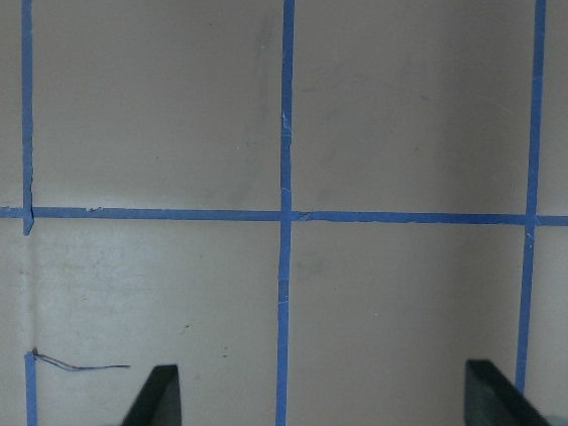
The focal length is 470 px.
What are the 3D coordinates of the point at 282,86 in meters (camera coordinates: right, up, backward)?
(-0.001, 0.120, -0.441)

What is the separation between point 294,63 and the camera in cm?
43.9

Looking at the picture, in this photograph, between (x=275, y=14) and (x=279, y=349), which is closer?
(x=275, y=14)

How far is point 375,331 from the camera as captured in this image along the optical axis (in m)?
0.467

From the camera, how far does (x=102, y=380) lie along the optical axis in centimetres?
46.8

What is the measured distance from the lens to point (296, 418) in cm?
47.5

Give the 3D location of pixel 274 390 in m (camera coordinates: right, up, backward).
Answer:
(-0.009, -0.177, -0.471)

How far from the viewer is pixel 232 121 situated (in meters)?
0.444

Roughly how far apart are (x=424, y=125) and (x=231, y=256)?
8.82 inches

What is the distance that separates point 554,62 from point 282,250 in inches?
12.43

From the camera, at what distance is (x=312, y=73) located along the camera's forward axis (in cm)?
44.0

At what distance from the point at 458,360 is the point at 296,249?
19.8 cm

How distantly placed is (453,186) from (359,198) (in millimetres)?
91

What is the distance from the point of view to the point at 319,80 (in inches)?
17.37

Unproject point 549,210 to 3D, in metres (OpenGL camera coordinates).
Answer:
(0.259, 0.002, -0.457)

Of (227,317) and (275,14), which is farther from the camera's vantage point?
(227,317)

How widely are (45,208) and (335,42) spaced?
0.317 m

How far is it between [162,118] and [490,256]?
344mm

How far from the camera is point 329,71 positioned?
0.440 meters

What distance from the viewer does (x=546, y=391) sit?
47.6cm

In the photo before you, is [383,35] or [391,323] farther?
[391,323]
